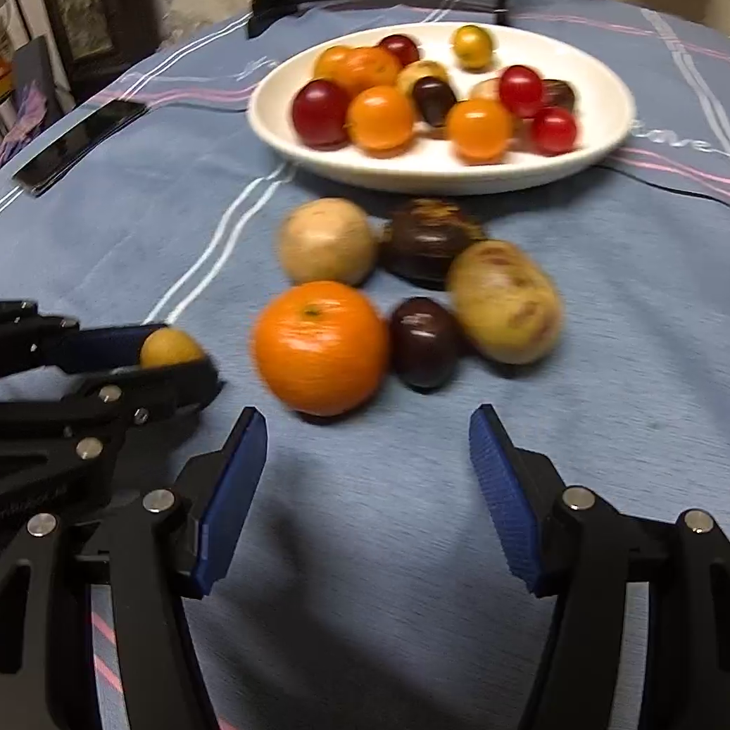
<question>Thinking about the actual objects, which is larger, the large orange near 319,339 or the dark brown fruit near 425,333?</question>
<answer>the large orange</answer>
<question>Does the width of the tan fruit near 507,305 fall short of 0.02 m? Write 1 for yes and 0 for no.</question>
<answer>0</answer>
<question>Against the black phone as a reference, what is the depth of the tan fruit near 507,305 relative to the camera? Answer farther or closer.</question>
<answer>closer</answer>
<question>Toward the white plate near 511,174, does the tan fruit near 507,305 need to move up or down in the image?</question>
<answer>up</answer>
<question>In this wrist-camera image, is the black phone closer to the camera than the white plate near 511,174 or farther from it?</question>
<answer>farther</answer>
